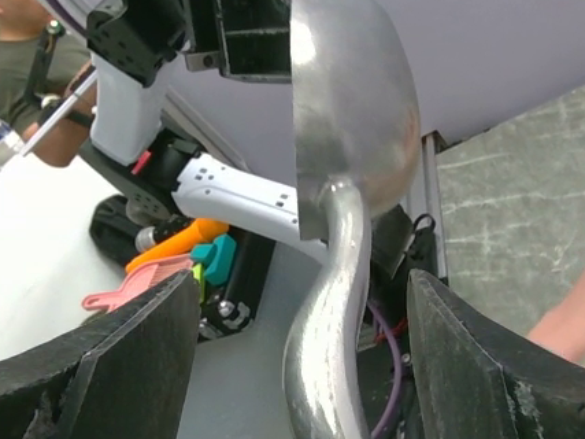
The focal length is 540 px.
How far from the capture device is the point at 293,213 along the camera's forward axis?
0.56 m

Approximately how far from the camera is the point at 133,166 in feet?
1.95

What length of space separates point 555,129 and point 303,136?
60.4cm

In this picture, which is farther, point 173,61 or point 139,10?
point 173,61

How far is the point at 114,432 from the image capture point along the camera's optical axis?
0.292 feet

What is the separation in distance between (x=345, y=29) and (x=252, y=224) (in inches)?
16.76

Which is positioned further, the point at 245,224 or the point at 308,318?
the point at 245,224

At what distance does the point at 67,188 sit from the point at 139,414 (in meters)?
2.70

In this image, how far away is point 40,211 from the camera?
8.021 feet

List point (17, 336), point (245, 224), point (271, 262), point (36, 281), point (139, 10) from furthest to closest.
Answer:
point (36, 281) → point (17, 336) → point (271, 262) → point (245, 224) → point (139, 10)

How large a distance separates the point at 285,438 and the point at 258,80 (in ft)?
1.48

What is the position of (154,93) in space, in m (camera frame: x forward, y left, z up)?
(0.488, 0.124, 0.112)

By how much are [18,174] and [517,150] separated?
232.7 centimetres

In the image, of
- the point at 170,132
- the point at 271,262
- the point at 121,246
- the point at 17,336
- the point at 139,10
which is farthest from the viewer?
the point at 121,246

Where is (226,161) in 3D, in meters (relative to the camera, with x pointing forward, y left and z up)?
(0.884, 0.106, 0.095)

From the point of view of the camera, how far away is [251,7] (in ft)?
0.90

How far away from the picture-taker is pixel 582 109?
0.65 metres

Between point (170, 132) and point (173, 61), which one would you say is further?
point (170, 132)

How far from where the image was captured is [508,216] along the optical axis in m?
0.61

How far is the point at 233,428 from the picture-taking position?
2.185 feet

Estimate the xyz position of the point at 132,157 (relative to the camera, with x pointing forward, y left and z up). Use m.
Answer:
(0.577, 0.169, 0.066)

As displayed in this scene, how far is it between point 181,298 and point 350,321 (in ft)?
0.13

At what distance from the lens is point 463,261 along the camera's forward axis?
613 millimetres
